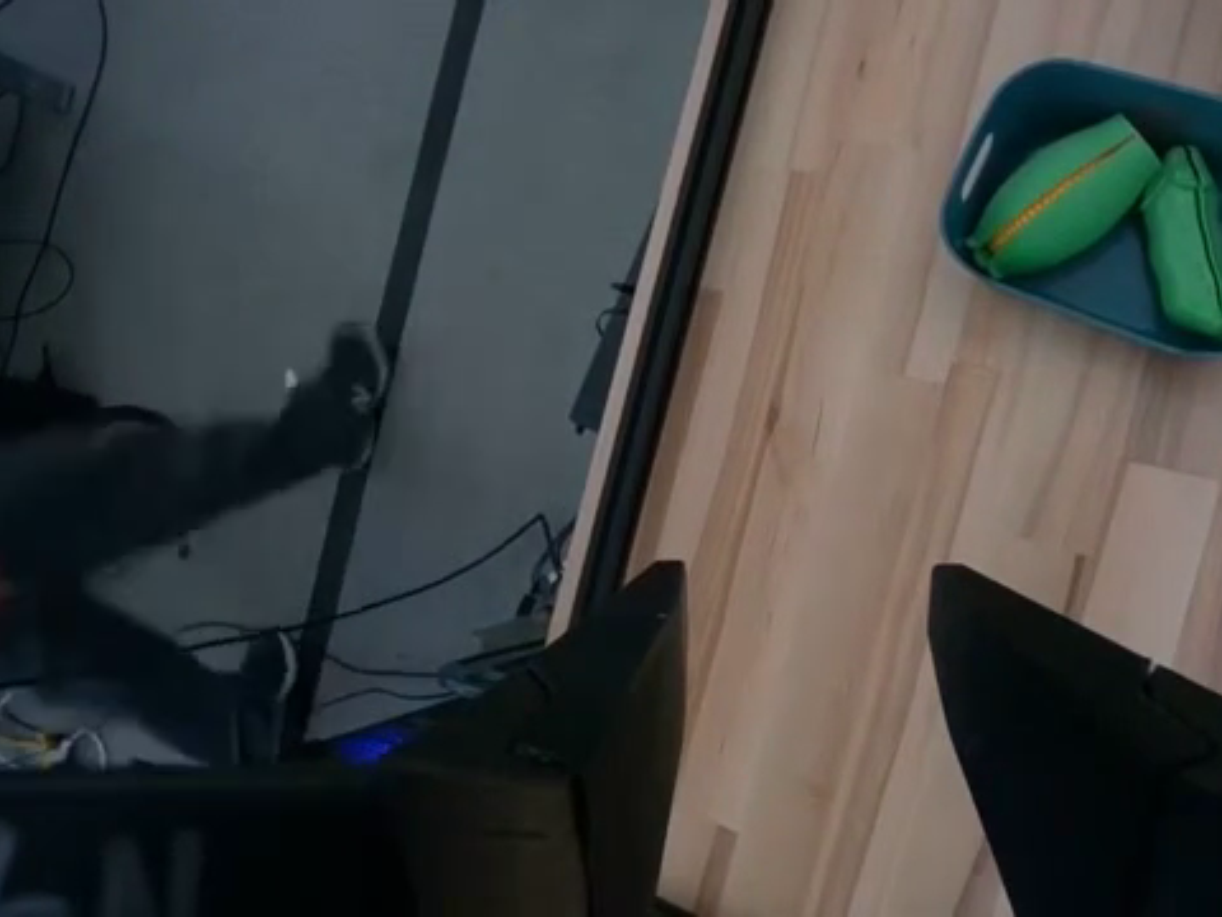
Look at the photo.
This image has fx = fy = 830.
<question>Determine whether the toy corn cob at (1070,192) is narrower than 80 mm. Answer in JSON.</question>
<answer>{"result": true}</answer>
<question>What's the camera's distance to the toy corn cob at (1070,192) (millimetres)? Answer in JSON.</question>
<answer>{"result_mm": 385}</answer>
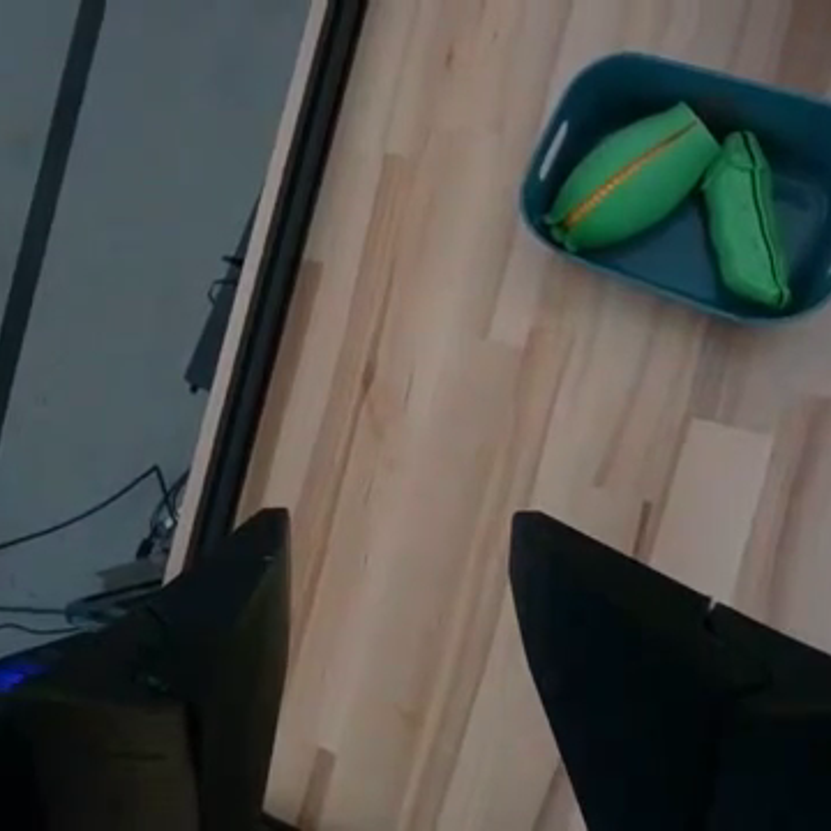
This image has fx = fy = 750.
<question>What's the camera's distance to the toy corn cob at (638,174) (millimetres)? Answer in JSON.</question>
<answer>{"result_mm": 385}</answer>
